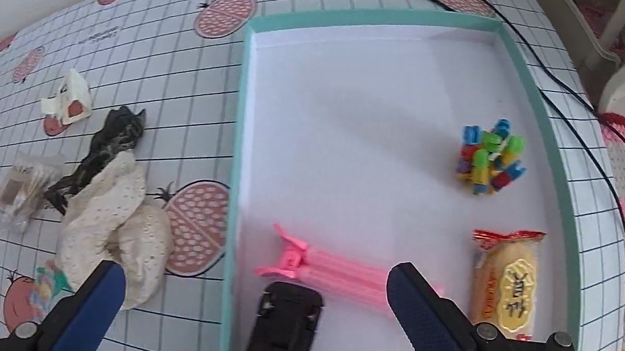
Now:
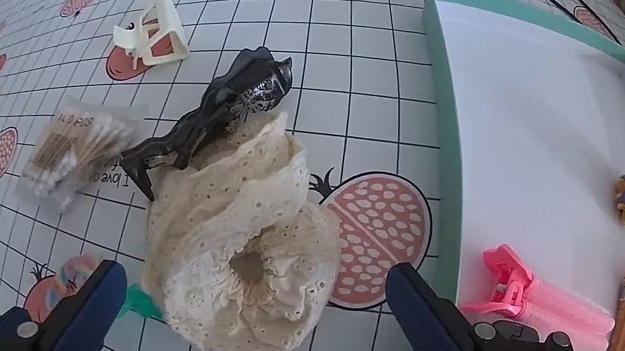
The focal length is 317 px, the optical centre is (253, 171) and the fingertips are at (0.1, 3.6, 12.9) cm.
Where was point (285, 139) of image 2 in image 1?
[123, 169]
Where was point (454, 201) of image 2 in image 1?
[236, 196]
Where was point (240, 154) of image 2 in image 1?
[94, 183]
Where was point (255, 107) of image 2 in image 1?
[121, 148]
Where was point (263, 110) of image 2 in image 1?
[127, 149]
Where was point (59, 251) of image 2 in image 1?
[23, 260]
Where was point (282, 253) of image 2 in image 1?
[126, 239]
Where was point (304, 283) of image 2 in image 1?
[138, 256]
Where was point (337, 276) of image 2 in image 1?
[171, 253]
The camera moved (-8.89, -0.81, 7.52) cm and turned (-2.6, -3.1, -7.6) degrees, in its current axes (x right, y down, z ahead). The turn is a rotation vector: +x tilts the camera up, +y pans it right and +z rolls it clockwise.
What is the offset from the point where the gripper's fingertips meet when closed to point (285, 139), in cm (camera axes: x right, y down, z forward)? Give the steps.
Match in image 1: (123, 169)
Lens distortion: too large to triangulate
Depth ≈ 12.8 cm
Right of the camera = (x − centre x) × depth ÷ focal length = (285 − 253) × 12.8 ÷ 317 = 1.3 cm
Down from the camera = (y − centre y) × depth ÷ focal length = (139 − 171) × 12.8 ÷ 317 = -1.3 cm
From the fingertips = (right, down, depth) − fingertips = (1.3, -1.3, 12.8) − (0.1, 3.6, 12.9) = (1.2, -4.9, -0.1) cm
Between the fingers? no
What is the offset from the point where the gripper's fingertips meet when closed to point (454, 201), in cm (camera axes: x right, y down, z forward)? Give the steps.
Match in image 1: (236, 196)
Lens distortion: too large to triangulate
Depth ≈ 11.8 cm
Right of the camera ≈ 8.8 cm
Down from the camera ≈ 1.3 cm
From the fingertips = (right, down, depth) − fingertips = (8.8, 1.3, 11.8) − (0.1, 3.6, 12.9) = (8.7, -2.3, -1.1) cm
Between the fingers? no
